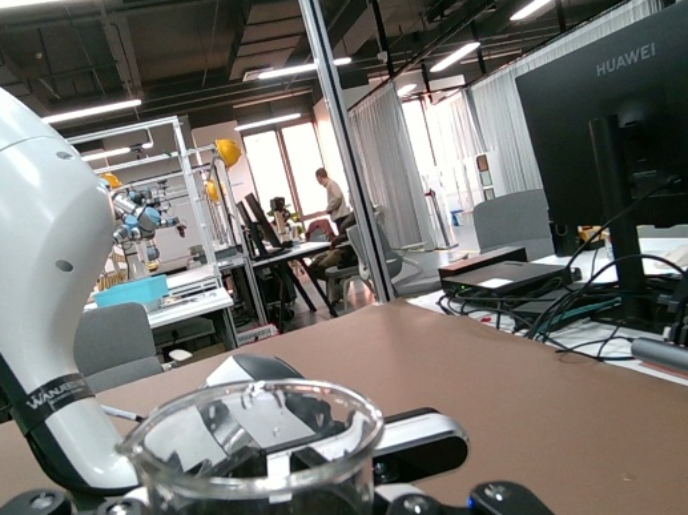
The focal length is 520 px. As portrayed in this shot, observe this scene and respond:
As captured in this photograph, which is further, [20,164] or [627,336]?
[627,336]

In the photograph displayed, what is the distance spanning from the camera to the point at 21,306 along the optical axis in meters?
0.343

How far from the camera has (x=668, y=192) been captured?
81.4cm

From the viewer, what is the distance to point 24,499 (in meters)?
0.097

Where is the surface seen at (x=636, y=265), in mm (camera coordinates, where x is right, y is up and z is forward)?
(457, -13, 825)

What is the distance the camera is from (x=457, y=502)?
1.572 ft

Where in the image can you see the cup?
(253, 479)

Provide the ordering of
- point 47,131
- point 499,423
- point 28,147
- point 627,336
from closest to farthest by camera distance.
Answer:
point 28,147 → point 47,131 → point 499,423 → point 627,336

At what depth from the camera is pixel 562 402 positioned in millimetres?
626

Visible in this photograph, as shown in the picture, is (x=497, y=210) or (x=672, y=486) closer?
(x=672, y=486)

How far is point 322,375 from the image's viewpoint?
923 mm

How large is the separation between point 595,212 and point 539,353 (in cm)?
32.5

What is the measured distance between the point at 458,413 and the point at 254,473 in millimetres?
577

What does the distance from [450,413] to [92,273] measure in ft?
1.558

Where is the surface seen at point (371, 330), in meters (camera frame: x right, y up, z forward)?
(0.061, -0.162, 1.139)

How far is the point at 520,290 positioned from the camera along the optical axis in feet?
3.498

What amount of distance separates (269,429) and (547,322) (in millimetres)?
827

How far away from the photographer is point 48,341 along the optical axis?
0.350 meters
